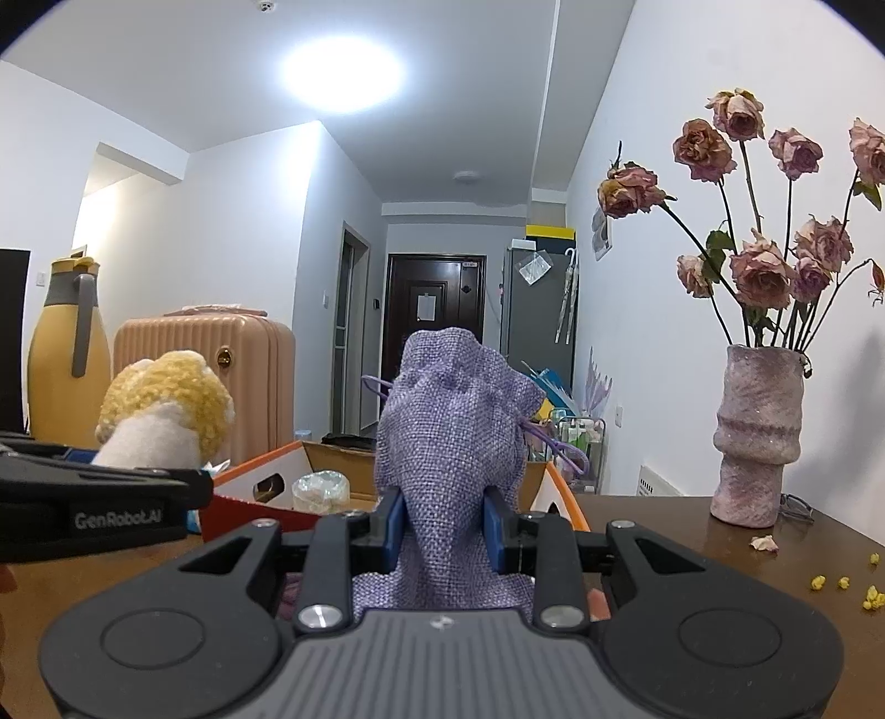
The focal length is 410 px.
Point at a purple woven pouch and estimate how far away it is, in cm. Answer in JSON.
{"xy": [449, 435], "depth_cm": 15.1}
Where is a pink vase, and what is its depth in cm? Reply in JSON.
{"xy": [760, 413], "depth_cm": 40.5}
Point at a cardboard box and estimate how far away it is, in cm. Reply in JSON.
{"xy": [253, 490], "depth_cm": 39.2}
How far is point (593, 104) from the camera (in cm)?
195.4
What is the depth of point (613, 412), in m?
1.863
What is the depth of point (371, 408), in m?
4.783
